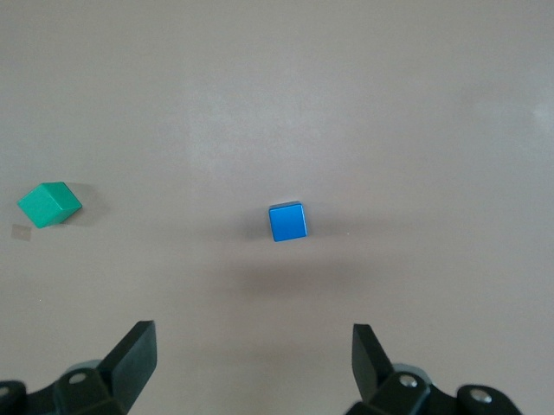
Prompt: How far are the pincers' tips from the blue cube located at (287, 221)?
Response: approx. 330 millimetres

